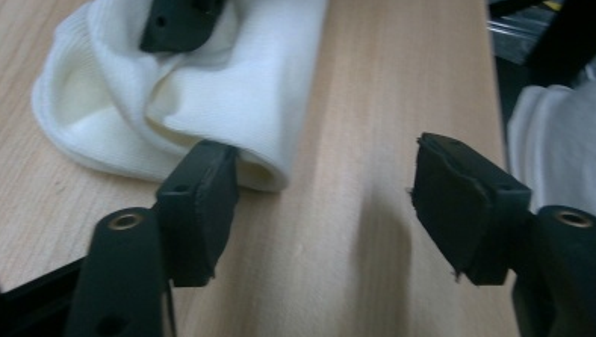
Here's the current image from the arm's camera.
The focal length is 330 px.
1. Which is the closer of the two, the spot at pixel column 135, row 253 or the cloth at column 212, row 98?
the spot at pixel column 135, row 253
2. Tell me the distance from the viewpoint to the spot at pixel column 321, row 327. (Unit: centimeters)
9.7 cm
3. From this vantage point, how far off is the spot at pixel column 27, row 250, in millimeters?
97 mm
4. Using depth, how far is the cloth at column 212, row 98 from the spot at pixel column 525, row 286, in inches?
3.2 in
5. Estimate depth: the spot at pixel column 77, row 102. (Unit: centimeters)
9.7 cm
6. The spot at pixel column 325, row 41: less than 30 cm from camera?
yes
